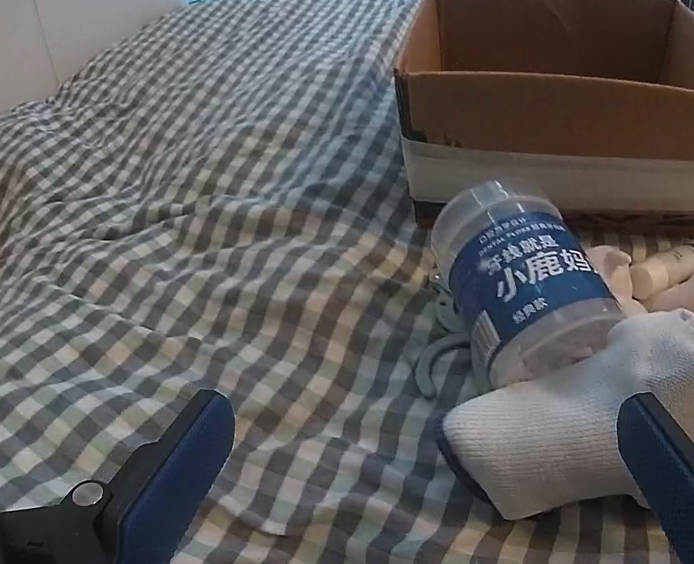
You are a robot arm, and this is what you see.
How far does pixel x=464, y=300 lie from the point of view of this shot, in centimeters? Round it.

Around 19 cm.

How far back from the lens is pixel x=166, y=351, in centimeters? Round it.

Looks like 22 cm.

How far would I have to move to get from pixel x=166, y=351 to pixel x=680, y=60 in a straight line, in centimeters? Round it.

Around 41 cm, point to point.

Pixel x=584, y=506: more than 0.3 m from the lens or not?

No

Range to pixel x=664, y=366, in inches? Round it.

5 in from the camera.

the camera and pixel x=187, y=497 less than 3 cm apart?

No

